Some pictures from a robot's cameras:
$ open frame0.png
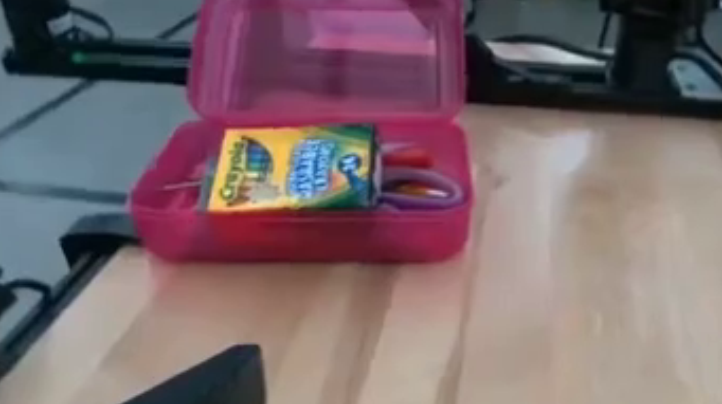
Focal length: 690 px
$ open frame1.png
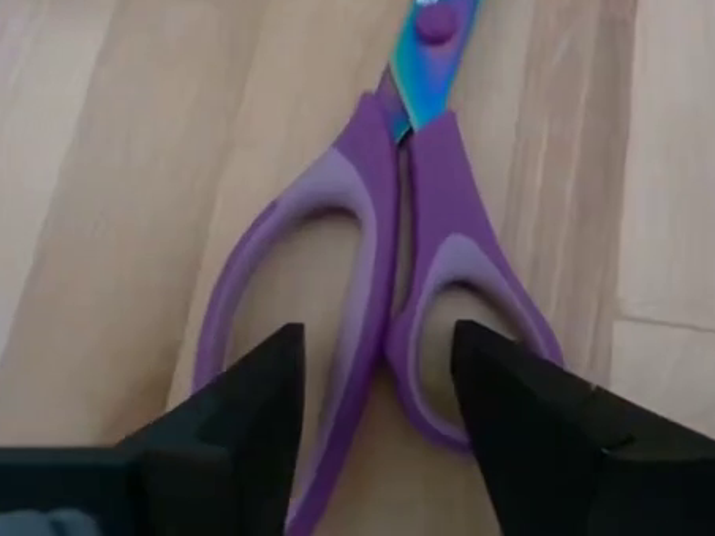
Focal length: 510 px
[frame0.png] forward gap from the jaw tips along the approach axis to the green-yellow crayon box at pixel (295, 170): 32 cm
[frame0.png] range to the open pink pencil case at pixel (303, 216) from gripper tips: 32 cm
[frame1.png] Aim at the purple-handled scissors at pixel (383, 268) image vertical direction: up
